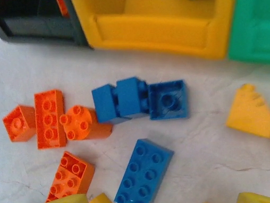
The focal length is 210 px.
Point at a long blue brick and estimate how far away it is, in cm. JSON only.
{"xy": [144, 177], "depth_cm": 18.1}
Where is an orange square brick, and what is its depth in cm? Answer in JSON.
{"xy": [71, 177], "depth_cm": 21.1}
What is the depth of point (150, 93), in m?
0.18
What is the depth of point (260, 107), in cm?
14.6
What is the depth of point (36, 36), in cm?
21.2
